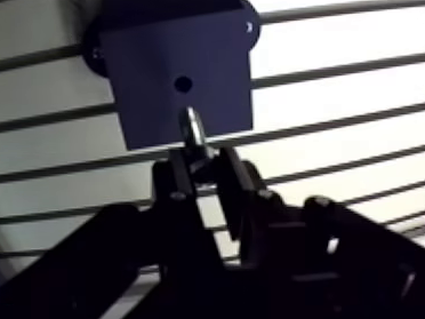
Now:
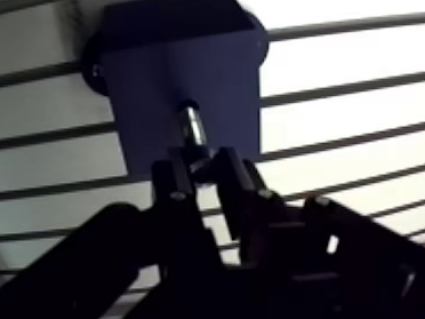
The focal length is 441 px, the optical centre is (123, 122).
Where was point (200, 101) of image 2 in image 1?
[192, 78]
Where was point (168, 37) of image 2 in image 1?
[163, 17]
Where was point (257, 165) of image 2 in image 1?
[253, 145]
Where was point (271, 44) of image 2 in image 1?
[262, 27]
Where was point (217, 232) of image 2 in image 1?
[216, 212]
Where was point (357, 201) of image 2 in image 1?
[350, 184]
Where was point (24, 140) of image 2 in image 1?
[28, 122]
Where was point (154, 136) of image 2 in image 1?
[151, 112]
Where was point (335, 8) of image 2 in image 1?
out of view
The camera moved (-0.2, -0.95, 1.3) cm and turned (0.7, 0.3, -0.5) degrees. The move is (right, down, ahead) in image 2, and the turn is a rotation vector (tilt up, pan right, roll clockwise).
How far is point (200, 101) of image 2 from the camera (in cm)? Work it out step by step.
Same point in image 1: (192, 78)
Lens distortion: small
With the camera's turn undone = (192, 78) rotated by (-0.7, -0.3, 0.5) degrees = (190, 84)
Parallax in y = 84 − 101 = -17 px
Pixels from centre = 84 − 122 = -38 px
Depth = (focal length × move down − pixels from centre × move ahead) / parallax = (441 × (-0.95) − (-38) × 1.3) / (-17) = (-418.95 − (-49.4)) / (-17) = -369.55 / (-17) = 21.7 cm
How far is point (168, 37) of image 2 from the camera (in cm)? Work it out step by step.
Same point in image 1: (163, 17)
Lens distortion: small
With the camera's turn undone = (163, 17) rotated by (-0.7, -0.3, 0.5) degrees = (161, 23)
Parallax in y = 23 − 37 = -14 px
Pixels from centre = 23 − 122 = -99 px
Depth = (focal length × move down − pixels from centre × move ahead) / parallax = (441 × (-0.95) − (-99) × 1.3) / (-14) = (-418.95 − (-128.7)) / (-14) = -290.25 / (-14) = 20.7 cm
